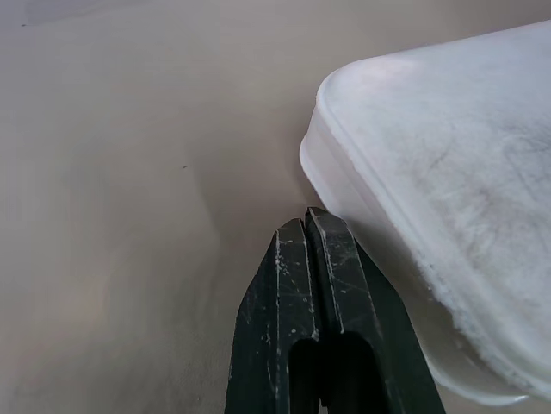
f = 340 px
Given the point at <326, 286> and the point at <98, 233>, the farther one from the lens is the point at <98, 233>.
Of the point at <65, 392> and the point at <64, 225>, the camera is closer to the point at <65, 392>.
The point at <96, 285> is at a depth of 9.3 centimeters.
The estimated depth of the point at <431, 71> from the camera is 10.2 centimeters.
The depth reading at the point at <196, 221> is 10.5 centimeters.
